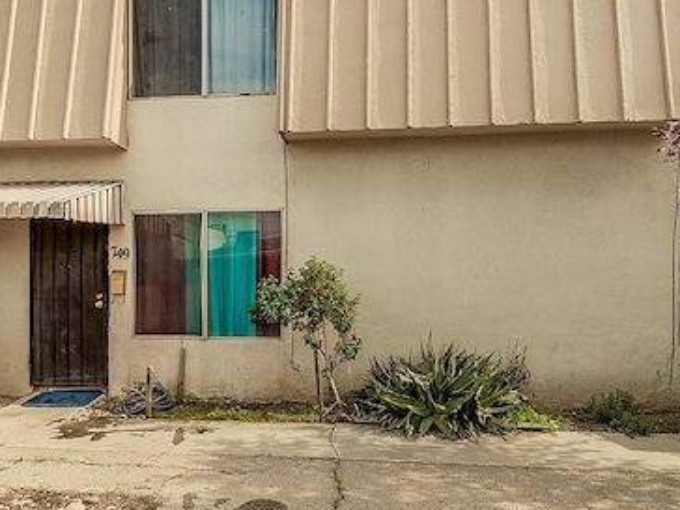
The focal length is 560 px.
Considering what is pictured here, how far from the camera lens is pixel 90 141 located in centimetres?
717

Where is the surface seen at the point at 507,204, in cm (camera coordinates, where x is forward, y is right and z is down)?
(714, 213, -65)

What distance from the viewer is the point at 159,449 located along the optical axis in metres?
5.60

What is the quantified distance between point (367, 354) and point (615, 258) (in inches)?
131

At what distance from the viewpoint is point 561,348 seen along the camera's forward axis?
7.08 m

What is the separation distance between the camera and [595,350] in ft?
23.1

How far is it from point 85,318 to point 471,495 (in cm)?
591

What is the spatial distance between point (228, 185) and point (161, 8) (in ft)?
8.99

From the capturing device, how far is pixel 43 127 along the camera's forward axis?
713 cm

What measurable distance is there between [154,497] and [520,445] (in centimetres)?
362

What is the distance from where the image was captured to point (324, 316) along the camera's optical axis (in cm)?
645

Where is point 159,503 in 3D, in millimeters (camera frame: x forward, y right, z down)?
(4327, -1411, 1941)

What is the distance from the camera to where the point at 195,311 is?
7580 mm

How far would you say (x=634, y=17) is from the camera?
6.66 m

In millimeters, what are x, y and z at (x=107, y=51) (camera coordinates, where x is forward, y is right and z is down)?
(7291, -3098, -2711)

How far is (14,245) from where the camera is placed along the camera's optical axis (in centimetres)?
782

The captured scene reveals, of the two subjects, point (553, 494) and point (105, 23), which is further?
point (105, 23)

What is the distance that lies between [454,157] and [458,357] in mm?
2537

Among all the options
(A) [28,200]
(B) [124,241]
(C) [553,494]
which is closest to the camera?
(C) [553,494]

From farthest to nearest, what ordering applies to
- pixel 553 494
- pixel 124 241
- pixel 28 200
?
1. pixel 124 241
2. pixel 28 200
3. pixel 553 494

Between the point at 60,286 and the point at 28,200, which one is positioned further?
the point at 60,286

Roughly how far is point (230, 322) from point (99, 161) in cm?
288

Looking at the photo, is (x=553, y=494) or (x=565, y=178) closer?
(x=553, y=494)
